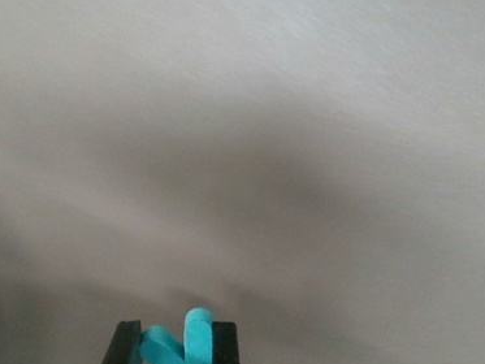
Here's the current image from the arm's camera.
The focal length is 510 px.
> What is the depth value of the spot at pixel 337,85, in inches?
Roughly 7.6 in.
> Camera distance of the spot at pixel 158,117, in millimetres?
Roughly 198 mm.
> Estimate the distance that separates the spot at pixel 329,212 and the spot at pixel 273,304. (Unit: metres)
Roughly 0.045 m.
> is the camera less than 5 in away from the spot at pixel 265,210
No.
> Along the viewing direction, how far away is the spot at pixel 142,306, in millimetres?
Roughly 215 mm.
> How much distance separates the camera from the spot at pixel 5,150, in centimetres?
Roughly 20.3 cm.
